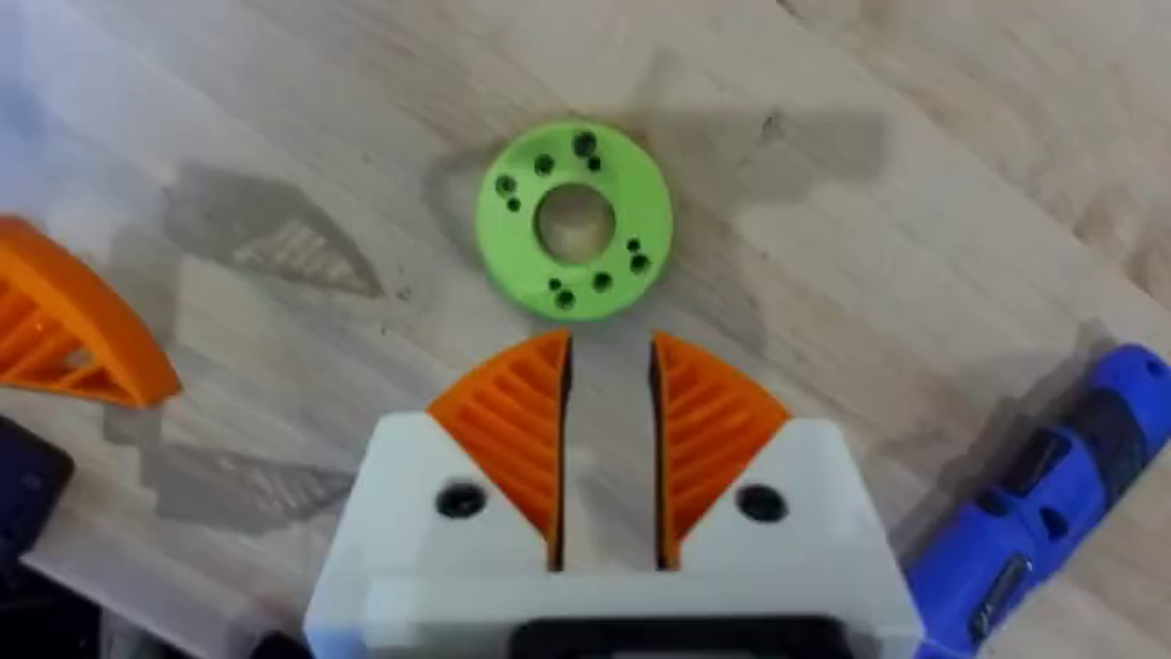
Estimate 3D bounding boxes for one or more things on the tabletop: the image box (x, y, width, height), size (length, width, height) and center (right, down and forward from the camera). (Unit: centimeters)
green ring: [476, 121, 197, 199], [8.7, 8.6, 2.3], [-0.5, -4.9, 30.8] cm

